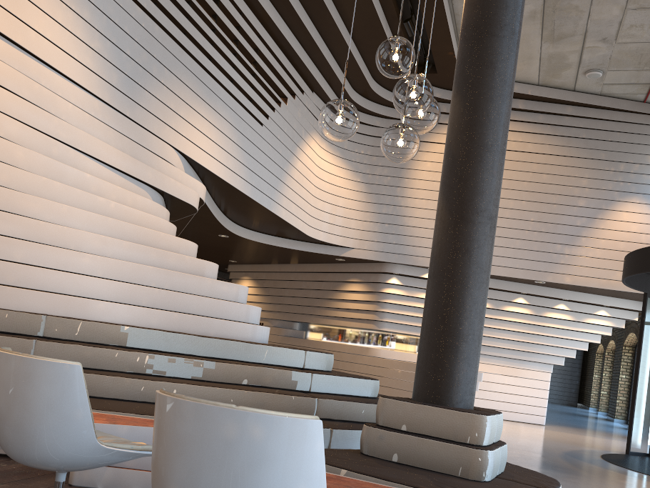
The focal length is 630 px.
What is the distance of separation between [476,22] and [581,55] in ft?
24.4

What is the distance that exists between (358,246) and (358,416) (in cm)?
698

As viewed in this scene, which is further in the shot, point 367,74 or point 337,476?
point 367,74

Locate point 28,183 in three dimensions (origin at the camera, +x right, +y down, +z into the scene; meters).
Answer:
(-2.28, -0.47, 4.85)

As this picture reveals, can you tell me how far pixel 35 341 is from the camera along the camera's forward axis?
437 cm

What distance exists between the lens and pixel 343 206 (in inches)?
471

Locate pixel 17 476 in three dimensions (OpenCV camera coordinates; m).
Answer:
(-1.73, 1.30, 3.35)

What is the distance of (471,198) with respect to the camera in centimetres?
386

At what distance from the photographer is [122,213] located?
5.68 m

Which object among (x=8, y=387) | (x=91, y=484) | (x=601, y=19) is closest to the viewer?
(x=8, y=387)

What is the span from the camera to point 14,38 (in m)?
4.80

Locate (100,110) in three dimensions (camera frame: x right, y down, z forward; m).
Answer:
(-2.03, -1.20, 5.79)

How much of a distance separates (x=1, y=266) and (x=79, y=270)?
0.58 meters

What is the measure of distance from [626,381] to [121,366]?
17137mm

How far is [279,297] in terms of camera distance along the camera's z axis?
14.5m

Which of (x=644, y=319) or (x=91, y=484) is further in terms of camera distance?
(x=644, y=319)

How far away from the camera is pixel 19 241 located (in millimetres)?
4640

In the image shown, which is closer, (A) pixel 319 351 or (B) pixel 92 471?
(B) pixel 92 471

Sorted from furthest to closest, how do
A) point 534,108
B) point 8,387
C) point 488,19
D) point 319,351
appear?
point 534,108, point 319,351, point 488,19, point 8,387

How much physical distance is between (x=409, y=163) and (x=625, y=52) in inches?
152

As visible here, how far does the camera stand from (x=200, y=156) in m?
7.51

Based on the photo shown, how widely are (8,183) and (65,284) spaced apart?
0.85 metres

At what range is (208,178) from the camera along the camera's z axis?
8175 mm
